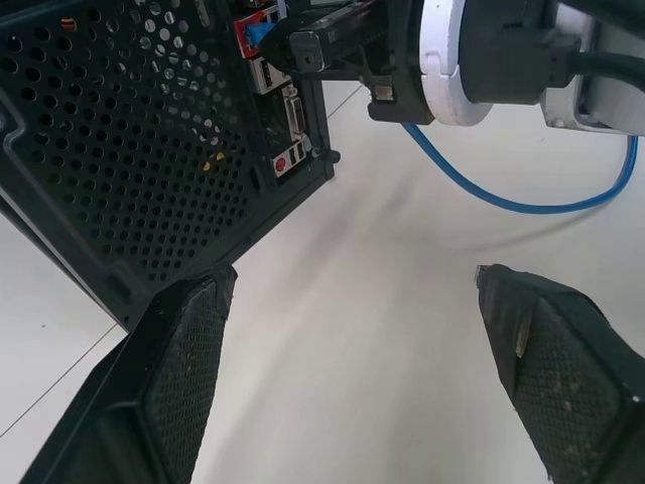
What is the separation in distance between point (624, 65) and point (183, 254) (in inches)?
8.37

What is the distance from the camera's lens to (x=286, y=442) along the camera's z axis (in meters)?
0.18

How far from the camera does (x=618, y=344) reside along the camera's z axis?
62 mm

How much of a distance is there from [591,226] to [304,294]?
0.589 feet

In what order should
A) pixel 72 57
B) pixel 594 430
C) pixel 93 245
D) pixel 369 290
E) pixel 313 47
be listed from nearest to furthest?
pixel 594 430 < pixel 313 47 < pixel 72 57 < pixel 93 245 < pixel 369 290

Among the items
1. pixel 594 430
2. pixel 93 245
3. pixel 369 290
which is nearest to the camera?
pixel 594 430

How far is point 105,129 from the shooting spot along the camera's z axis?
6.72 inches

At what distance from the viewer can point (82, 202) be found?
176 mm

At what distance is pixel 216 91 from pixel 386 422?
0.18m

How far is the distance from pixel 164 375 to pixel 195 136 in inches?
6.68

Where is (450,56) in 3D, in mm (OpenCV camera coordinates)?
(41, -60, 126)

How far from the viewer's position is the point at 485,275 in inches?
3.86

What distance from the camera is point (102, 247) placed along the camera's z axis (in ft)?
0.63

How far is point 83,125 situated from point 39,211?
40 mm

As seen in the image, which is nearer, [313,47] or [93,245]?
[313,47]

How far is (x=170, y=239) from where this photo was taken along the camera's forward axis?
22.3 cm

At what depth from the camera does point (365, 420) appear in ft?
0.59

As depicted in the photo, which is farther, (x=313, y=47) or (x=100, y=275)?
(x=100, y=275)

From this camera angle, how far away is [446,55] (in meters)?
0.12

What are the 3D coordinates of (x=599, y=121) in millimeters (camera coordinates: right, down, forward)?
(87, -39, 123)

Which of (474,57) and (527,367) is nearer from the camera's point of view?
(527,367)

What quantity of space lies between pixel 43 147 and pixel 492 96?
0.555 ft

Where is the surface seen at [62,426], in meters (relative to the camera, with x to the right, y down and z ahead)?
(-0.037, 0.026, 0.056)
